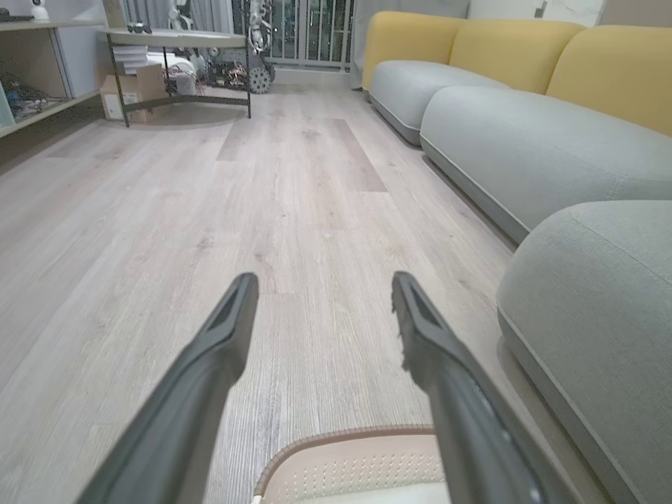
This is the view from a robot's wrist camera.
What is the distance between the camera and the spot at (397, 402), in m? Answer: 0.634 m.
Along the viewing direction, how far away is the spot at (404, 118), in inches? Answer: 74.9 in.
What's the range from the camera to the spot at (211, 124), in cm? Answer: 204.4 cm.
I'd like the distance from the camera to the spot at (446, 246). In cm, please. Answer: 108.6 cm.
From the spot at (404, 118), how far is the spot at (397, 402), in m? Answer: 1.655 m.
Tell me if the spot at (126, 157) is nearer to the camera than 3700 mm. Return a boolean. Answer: True
